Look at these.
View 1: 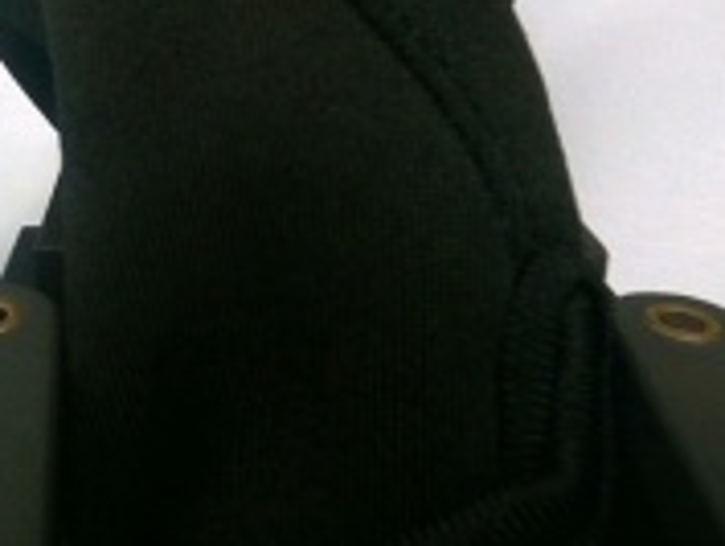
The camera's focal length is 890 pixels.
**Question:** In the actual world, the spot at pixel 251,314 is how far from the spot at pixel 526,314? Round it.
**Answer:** roughly 0.02m

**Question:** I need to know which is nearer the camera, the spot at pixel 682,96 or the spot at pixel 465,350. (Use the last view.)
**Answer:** the spot at pixel 465,350

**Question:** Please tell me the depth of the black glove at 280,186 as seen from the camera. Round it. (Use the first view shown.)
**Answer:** roughly 0.08m

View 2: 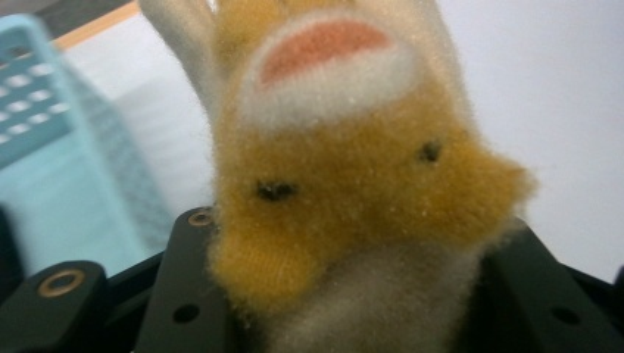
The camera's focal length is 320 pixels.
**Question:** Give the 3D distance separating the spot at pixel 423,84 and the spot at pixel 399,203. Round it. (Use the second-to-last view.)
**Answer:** roughly 0.01m

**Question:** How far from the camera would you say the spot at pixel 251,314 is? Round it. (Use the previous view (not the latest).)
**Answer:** roughly 0.08m

